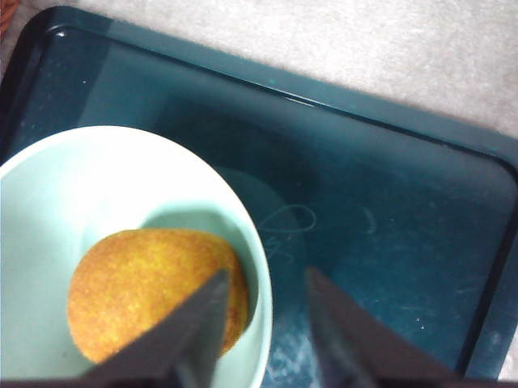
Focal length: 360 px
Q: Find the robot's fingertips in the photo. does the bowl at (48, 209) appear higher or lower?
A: Higher
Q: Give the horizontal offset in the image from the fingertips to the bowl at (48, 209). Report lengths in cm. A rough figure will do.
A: Left by 9 centimeters
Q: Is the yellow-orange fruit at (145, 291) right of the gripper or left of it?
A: Left
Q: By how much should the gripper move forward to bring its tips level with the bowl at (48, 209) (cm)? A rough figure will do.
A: 4 centimeters
